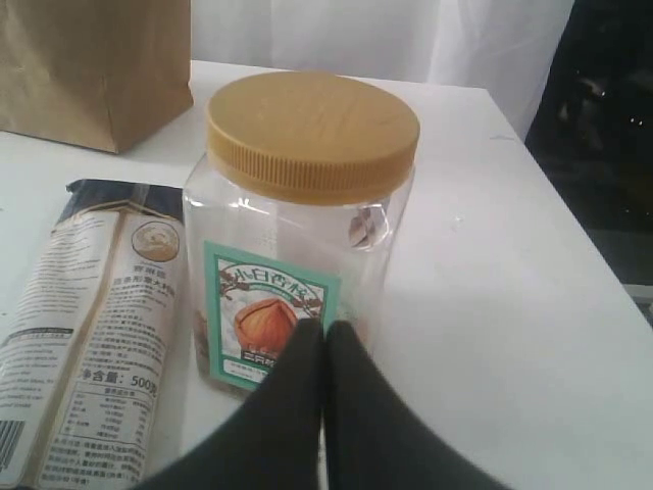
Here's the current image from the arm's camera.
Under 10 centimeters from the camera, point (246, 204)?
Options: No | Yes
No

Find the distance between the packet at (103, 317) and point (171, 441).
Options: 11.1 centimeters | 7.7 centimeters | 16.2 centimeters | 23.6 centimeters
7.7 centimeters

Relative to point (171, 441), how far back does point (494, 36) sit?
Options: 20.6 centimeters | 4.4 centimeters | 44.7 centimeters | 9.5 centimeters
44.7 centimeters

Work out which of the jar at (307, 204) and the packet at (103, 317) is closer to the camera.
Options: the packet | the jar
the jar

